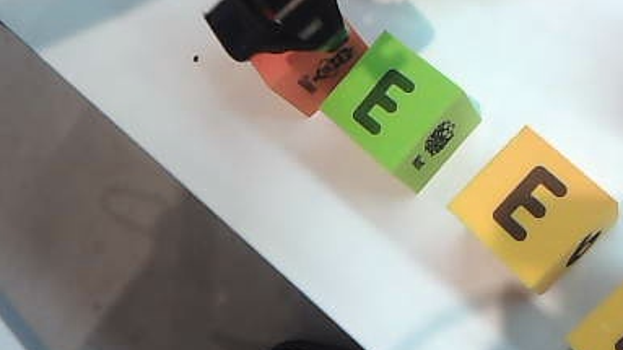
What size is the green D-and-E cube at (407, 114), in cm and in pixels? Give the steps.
True size: about 6.4 cm
Edges: (354, 68), (451, 153)
Size in the image = sqrt((451 - 354)^2 + (153 - 68)^2) = 129 px
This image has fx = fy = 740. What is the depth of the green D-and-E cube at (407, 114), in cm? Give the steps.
Distance from the camera = focal length * true size / size in the image = 740 * 6.4 / 129 = 36.7 cm
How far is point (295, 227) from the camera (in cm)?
39.9
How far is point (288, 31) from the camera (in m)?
0.28
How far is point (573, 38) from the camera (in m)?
0.37
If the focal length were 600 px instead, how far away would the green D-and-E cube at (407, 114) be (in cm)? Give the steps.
Distance from the camera = focal length * true size / size in the image = 600 * 6.4 / 129 = 29.8 cm
